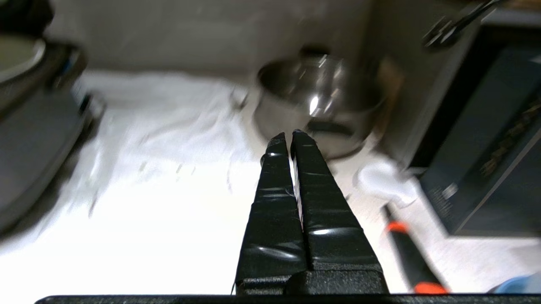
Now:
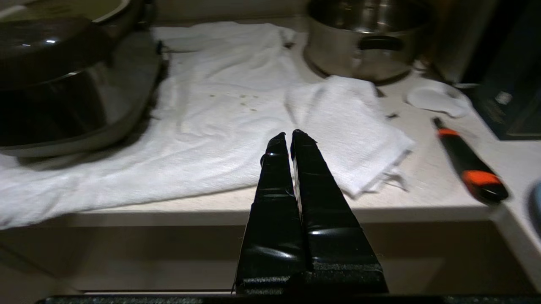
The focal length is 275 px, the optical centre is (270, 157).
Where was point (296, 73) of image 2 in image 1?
[244, 141]
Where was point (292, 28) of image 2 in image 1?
[245, 84]
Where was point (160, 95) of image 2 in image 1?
[79, 163]
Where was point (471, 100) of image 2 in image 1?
[421, 185]
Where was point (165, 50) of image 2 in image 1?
[96, 105]
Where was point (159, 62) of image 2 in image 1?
[85, 120]
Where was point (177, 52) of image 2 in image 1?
[112, 107]
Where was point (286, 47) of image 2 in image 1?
[236, 109]
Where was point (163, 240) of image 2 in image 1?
out of view
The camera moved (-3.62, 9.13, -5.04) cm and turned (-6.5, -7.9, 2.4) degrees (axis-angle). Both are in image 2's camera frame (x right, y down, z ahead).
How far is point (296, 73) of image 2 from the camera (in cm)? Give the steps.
Match in image 1: (244, 141)
Lens distortion: small
With the camera's turn undone = (244, 141) rotated by (6.5, 7.9, -2.4) degrees = (281, 110)
Shift in y = 110 − 73 = 37 px
Pixels from centre = 110 − 157 = -47 px
Depth = (focal length × move down − pixels from centre × move ahead) ÷ shift = (275 × 9.13 − (-47) × (-5.04)) ÷ 37 = (2510.75 − 236.88) ÷ 37 = 2273.87 ÷ 37 = 61.5 cm
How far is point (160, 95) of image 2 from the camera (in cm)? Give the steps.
Match in image 1: (79, 163)
Lens distortion: small
With the camera's turn undone = (79, 163) rotated by (6.5, 7.9, -2.4) degrees = (130, 139)
Shift in y = 139 − 95 = 44 px
Pixels from centre = 139 − 157 = -18 px
Depth = (focal length × move down − pixels from centre × move ahead) ÷ shift = (275 × 9.13 − (-18) × (-5.04)) ÷ 44 = (2510.75 − 90.72) ÷ 44 = 2420.03 ÷ 44 = 55.0 cm
